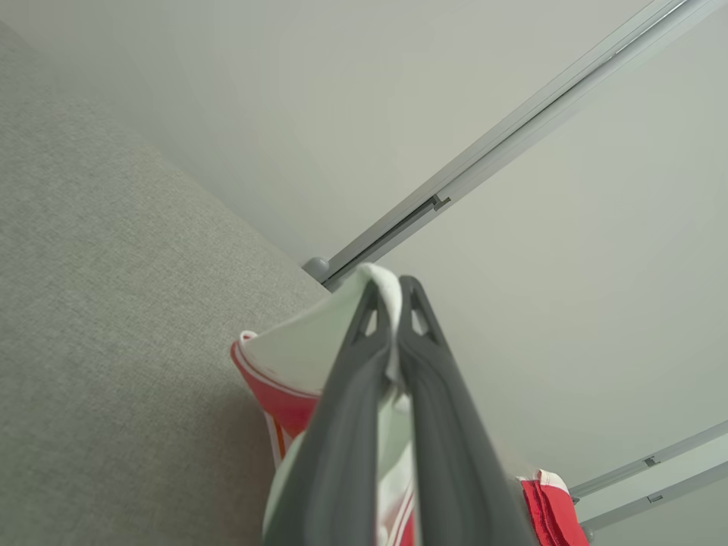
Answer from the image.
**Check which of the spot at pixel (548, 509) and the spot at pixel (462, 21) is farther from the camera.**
The spot at pixel (462, 21).

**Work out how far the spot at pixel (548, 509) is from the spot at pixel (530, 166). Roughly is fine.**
Straight line: 53 centimetres.

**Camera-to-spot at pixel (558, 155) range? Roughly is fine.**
The depth is 62 centimetres.

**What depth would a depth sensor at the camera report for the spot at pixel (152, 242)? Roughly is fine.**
28 centimetres or so.

